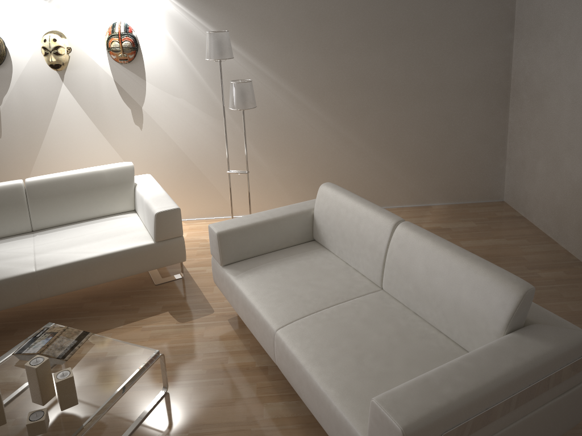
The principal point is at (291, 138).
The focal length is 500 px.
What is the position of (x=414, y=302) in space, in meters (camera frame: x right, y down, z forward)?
(0.57, 0.75, 2.28)

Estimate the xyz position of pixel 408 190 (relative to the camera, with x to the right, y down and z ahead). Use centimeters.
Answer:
(107, 47, 452)

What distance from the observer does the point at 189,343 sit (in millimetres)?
2786

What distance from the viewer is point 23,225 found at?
3.37 m

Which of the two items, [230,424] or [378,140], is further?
[378,140]

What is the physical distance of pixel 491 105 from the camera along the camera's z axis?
172 inches

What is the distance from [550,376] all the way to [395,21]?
3.02m

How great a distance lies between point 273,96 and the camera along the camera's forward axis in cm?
425

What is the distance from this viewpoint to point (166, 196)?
3429mm

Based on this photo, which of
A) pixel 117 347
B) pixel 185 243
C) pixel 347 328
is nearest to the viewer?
pixel 347 328

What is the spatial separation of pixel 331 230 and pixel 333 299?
20.9 inches

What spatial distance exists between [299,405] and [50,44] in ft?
10.6

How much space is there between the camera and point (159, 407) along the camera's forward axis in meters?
2.33

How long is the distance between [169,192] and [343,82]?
5.94 ft

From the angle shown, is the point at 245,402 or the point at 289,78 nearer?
the point at 245,402

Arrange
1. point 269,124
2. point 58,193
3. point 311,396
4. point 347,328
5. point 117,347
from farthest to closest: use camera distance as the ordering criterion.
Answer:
point 269,124
point 58,193
point 117,347
point 347,328
point 311,396

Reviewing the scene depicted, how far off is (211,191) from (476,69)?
2.54 meters

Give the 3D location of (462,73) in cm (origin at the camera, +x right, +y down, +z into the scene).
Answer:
(148, -56, 428)

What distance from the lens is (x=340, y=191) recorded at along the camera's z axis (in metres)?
2.93

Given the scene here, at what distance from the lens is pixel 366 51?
4.20m

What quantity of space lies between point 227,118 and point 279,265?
1.80m

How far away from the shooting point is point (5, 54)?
404 centimetres
